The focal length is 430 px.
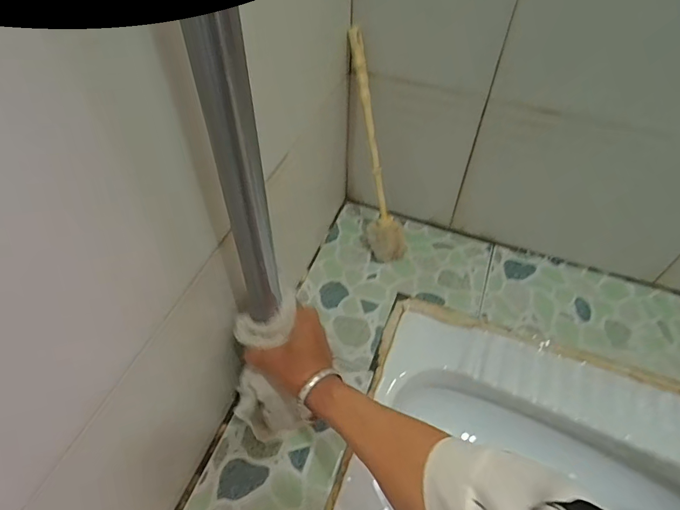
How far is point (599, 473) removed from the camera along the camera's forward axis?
0.631m

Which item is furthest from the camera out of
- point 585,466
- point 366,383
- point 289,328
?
point 585,466

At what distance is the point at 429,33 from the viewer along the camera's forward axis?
2.053 ft

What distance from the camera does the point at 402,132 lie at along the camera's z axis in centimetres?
71.3

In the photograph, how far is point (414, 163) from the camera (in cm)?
73.8

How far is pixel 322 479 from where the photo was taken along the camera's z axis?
0.504 meters

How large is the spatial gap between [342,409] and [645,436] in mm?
453

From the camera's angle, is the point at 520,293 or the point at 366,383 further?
the point at 520,293

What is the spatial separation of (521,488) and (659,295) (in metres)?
0.573

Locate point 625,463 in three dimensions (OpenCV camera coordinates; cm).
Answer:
(39.3, 28.7, 59.2)

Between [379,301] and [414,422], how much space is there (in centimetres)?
33.0

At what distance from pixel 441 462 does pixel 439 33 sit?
0.560 m

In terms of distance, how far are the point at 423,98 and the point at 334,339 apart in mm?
385

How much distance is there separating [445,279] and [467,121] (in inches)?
9.76

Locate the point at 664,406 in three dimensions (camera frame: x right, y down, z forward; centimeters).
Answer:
(43.7, 20.5, 58.2)

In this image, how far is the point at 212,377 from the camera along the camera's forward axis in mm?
510

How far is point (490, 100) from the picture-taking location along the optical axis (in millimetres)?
585

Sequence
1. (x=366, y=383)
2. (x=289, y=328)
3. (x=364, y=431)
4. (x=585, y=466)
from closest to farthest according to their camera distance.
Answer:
(x=364, y=431) → (x=289, y=328) → (x=366, y=383) → (x=585, y=466)

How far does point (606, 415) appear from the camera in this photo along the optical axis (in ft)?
1.904

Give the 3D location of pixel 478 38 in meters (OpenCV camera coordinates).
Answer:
(0.179, -0.281, 0.560)

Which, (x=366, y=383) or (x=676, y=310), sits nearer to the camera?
(x=366, y=383)

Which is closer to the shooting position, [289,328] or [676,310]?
[289,328]

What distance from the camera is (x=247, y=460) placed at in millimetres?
509
